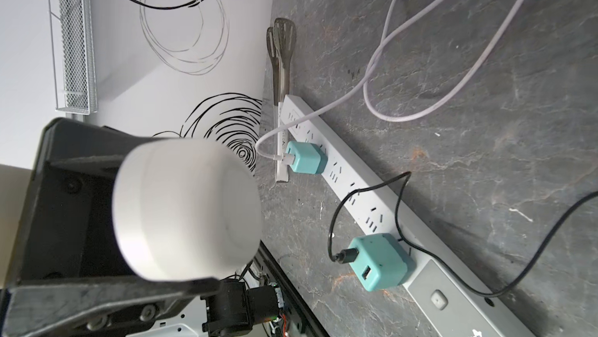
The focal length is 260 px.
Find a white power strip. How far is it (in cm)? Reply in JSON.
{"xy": [486, 336], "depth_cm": 19.1}
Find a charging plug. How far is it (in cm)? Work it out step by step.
Position in the image: (381, 264)
Edge pixels: (356, 275), (400, 245)
Size in pixels = sqrt((400 - 356)**2 + (275 - 245)**2) = 53 px
True size ~ 5.2 cm
Depth = focal length * true size / size in pixels = 260 * 5.2 / 53 = 25.5 cm
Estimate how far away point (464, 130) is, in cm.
23.7
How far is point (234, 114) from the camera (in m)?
0.70
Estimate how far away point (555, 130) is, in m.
0.18
